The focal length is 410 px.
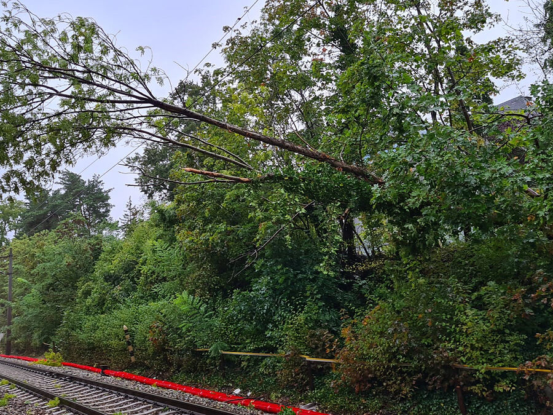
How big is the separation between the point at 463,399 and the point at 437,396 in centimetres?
43

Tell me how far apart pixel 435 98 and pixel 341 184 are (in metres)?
2.34

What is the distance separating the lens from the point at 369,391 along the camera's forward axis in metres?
7.83

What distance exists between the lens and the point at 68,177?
127 feet

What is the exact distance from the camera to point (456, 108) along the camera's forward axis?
10.3m

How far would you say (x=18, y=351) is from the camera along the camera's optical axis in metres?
27.7

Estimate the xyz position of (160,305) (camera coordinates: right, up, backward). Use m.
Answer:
(-3.90, -3.28, -13.39)

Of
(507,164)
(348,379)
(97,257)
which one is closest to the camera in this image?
(507,164)

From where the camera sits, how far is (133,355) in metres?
13.6

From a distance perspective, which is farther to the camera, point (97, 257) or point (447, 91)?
point (97, 257)

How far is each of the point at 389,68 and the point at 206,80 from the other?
17109 mm

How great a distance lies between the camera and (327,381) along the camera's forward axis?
849 cm

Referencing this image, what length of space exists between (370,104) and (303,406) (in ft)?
19.5

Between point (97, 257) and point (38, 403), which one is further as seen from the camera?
point (97, 257)

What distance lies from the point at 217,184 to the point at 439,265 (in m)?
6.91

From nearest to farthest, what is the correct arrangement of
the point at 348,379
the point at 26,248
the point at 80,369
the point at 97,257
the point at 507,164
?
1. the point at 507,164
2. the point at 348,379
3. the point at 80,369
4. the point at 97,257
5. the point at 26,248

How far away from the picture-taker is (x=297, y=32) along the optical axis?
12.0 meters

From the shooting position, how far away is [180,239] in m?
13.3

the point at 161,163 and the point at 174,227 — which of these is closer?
the point at 174,227

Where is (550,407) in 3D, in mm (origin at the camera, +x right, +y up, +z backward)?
(3747, -2745, -5954)

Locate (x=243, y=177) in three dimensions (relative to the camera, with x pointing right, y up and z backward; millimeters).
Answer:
(-769, 679, -9351)

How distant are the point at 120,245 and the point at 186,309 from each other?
1083 centimetres

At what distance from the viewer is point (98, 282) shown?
1927 centimetres
